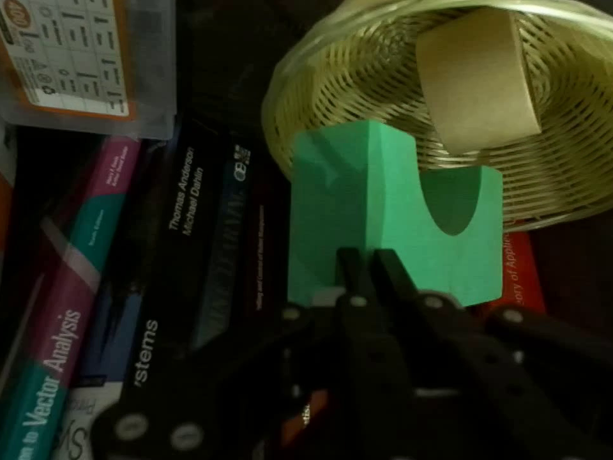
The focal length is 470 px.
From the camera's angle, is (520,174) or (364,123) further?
(520,174)

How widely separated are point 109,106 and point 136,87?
2.5cm

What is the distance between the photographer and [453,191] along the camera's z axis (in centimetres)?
25.4

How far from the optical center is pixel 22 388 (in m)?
0.22

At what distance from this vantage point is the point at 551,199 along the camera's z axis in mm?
311

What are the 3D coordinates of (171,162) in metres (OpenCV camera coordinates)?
(-0.082, -0.041, 0.282)

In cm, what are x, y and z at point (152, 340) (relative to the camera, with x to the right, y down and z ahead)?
(-7.9, 5.7, 23.6)

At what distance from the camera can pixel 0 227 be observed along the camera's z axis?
0.28 meters

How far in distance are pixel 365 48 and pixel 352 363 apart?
0.647 ft

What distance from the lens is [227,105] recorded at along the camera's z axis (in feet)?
0.99

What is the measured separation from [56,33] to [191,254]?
5.10 inches

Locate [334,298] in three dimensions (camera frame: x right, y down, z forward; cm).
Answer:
(0.9, 2.1, 14.4)

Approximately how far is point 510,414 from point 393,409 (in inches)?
0.78

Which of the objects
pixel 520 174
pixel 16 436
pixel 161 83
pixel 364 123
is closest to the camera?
pixel 364 123

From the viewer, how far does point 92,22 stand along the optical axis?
0.679 feet

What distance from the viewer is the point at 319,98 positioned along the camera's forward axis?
0.26 m

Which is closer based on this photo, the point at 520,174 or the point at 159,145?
the point at 159,145

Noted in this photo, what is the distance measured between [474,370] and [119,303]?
0.662ft

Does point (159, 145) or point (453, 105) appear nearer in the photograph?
point (453, 105)

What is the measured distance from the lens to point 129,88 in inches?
9.78

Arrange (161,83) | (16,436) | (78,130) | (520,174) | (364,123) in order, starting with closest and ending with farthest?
1. (364,123)
2. (16,436)
3. (161,83)
4. (78,130)
5. (520,174)

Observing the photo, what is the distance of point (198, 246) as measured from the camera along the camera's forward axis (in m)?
0.28

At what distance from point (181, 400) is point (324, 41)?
13.8cm
